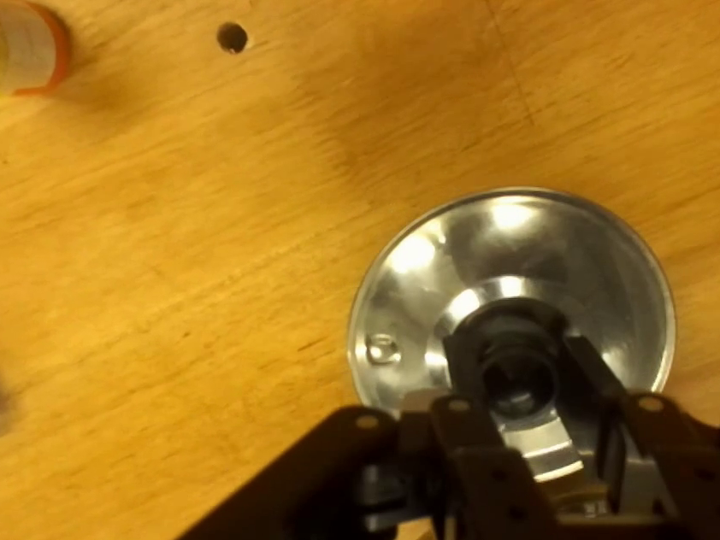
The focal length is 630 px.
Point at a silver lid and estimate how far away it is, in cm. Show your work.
Position in the image: (518, 242)
Edges: (353, 306), (666, 283)
Apparent size = √((666 − 353)² + (306 − 283)²) = 314 px
Physical size ≈ 8.9 cm
Depth = focal length × physical size / apparent size = 630 × 8.9 / 314 = 17.9 cm
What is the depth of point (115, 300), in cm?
23.7
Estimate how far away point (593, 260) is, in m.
0.173
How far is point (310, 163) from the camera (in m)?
0.219
